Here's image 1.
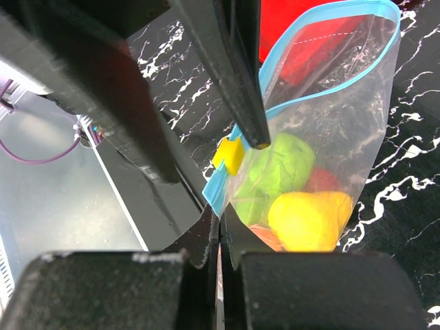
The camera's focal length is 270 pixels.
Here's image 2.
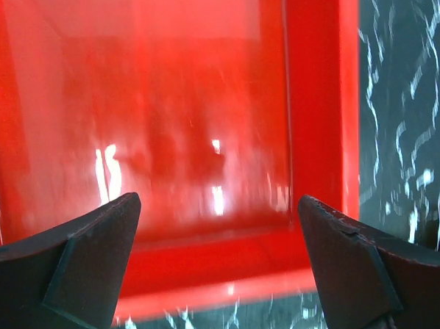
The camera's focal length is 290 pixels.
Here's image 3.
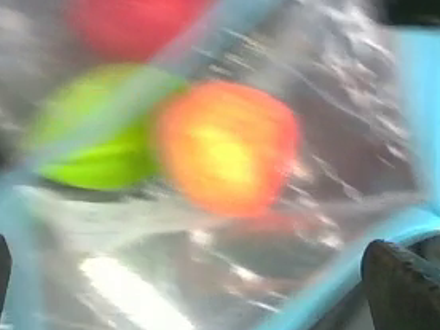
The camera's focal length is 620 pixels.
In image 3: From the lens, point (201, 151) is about 28 cm away.
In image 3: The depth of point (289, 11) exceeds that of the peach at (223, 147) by 15 cm.
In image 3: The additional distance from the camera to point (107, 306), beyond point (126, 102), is 6 cm.
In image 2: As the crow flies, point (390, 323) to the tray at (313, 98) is 18 cm.
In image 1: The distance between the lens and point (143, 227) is 48 cm.
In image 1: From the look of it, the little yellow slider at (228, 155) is 11 cm from the camera.
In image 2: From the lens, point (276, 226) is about 27 cm away.
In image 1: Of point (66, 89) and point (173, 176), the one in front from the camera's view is point (66, 89).
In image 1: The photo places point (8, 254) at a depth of 61 cm.
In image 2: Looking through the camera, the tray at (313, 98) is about 23 cm away.
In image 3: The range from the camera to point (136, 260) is 37 cm.
